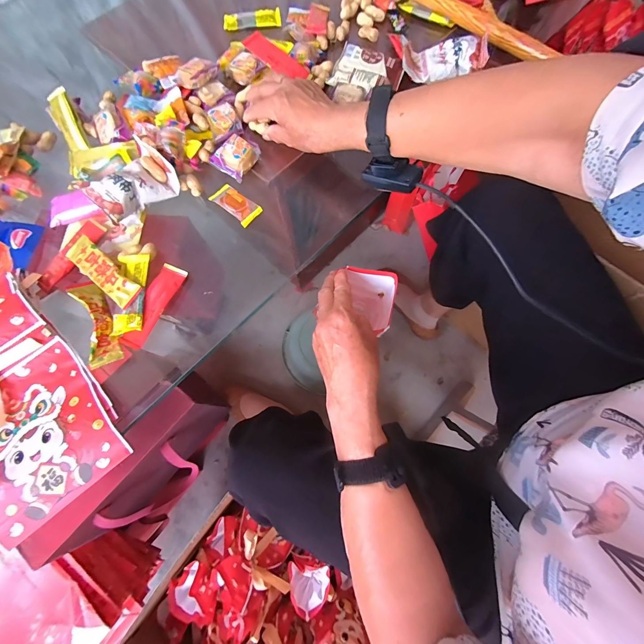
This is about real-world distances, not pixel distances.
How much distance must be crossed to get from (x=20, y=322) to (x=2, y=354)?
39 mm

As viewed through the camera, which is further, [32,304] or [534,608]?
[32,304]

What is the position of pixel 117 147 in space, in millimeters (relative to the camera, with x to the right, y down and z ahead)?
(-281, -240, 406)

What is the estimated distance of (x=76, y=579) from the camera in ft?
1.495

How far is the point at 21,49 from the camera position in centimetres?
58.7

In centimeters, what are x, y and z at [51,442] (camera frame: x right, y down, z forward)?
(-28.3, 12.6, 30.9)

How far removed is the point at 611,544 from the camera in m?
0.188

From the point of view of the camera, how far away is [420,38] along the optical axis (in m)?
0.496

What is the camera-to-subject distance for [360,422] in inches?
11.12

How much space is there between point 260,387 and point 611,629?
0.725m

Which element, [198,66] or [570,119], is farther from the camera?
[198,66]

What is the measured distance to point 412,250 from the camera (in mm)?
899

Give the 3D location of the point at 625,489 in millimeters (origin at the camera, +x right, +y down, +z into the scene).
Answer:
(211, 116, 205)

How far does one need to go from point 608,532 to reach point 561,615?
0.061 m

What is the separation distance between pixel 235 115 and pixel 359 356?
0.383 m

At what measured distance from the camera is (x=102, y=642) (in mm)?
448

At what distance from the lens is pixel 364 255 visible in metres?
0.913

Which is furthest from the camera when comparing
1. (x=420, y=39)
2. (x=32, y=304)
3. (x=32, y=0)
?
(x=32, y=0)

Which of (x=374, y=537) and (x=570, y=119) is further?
(x=374, y=537)

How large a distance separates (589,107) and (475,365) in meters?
0.672

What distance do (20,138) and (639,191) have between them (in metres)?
0.688

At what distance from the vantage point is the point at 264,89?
1.262 ft

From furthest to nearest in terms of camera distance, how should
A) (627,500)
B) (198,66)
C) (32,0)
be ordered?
(32,0) > (198,66) > (627,500)
